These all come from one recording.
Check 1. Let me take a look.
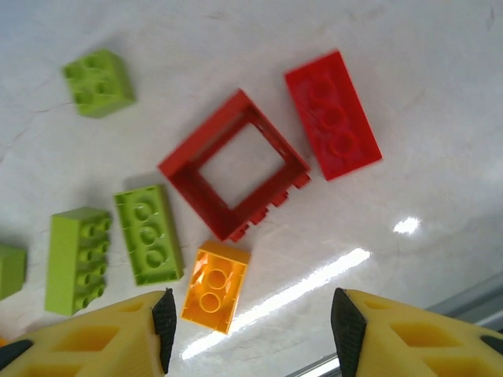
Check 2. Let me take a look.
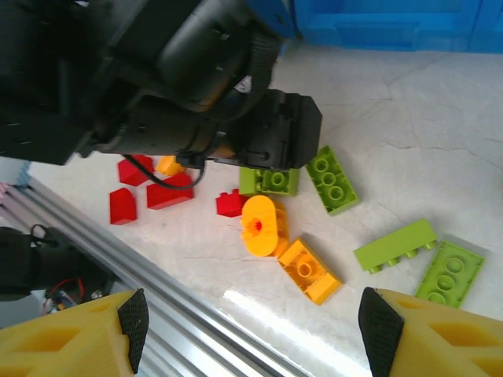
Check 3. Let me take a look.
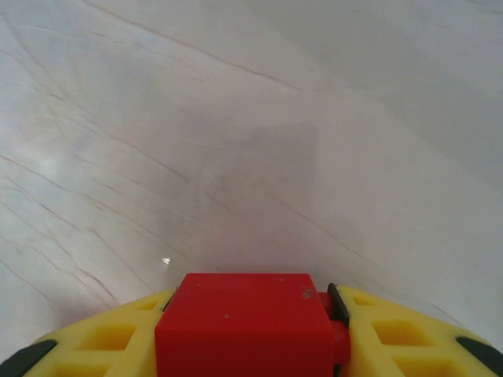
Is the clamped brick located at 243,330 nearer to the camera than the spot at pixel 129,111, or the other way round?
the clamped brick located at 243,330
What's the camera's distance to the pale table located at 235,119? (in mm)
~100 millimeters
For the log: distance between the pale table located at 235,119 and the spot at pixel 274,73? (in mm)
~19 millimeters
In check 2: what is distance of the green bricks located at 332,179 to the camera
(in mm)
~303 millimeters
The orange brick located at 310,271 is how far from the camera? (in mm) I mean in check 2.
~292 millimeters
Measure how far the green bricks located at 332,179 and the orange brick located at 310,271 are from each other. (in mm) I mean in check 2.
~91 millimeters
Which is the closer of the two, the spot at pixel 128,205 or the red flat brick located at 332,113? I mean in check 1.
the red flat brick located at 332,113
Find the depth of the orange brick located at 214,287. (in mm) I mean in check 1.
~186 millimeters
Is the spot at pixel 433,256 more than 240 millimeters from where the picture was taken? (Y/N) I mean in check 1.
N
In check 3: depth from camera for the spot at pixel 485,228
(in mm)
~98 millimeters
